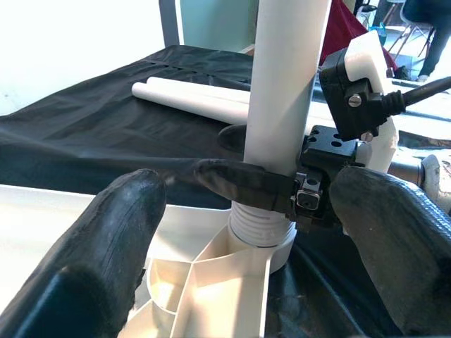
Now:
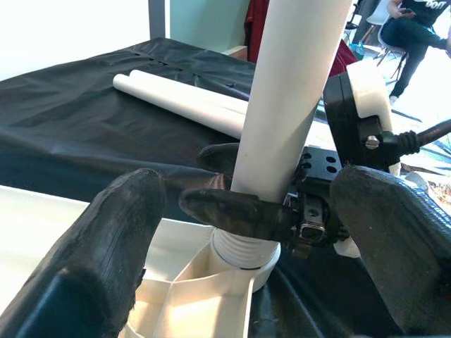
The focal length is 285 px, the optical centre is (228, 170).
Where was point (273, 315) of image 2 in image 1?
[296, 291]
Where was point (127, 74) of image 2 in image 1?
[145, 81]
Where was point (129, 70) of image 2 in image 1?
[146, 78]
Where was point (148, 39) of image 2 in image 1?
[163, 47]
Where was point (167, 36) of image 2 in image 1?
[181, 43]
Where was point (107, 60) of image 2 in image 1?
[126, 72]
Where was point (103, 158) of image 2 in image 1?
[127, 160]
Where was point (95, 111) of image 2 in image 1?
[117, 119]
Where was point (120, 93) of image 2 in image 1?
[139, 100]
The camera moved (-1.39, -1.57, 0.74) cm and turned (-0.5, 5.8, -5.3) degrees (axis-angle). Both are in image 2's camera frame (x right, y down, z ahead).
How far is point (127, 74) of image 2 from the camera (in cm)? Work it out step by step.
Same point in image 1: (145, 81)
Lens distortion: small
With the camera's turn undone = (145, 81) rotated by (0.5, -5.8, 5.3) degrees = (122, 66)
Disparity in y = 66 - 74 = -8 px, too small to triangulate
Depth ~ 58.8 cm
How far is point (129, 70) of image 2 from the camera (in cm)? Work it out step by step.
Same point in image 1: (146, 78)
Lens distortion: small
With the camera's turn undone = (146, 78) rotated by (0.5, -5.8, 5.3) degrees = (123, 63)
Disparity in y = 63 - 70 = -7 px, too small to triangulate
Depth ~ 60.6 cm
